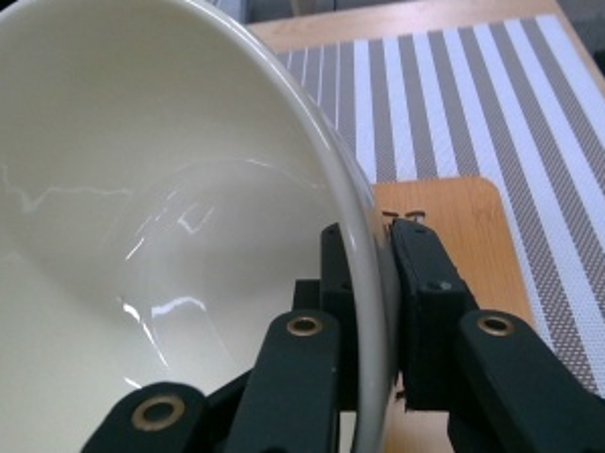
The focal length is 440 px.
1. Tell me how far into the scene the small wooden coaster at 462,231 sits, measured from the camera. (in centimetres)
It's about 21.1 cm away.
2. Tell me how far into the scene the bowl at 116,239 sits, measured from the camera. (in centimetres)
It's about 16.7 cm away.
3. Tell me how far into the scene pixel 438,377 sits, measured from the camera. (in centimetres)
It's about 7.3 cm away.
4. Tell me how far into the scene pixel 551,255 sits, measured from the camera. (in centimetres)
It's about 19.6 cm away.
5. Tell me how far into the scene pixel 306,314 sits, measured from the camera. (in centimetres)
It's about 7.5 cm away.
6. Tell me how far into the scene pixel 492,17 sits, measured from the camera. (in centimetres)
It's about 32.8 cm away.
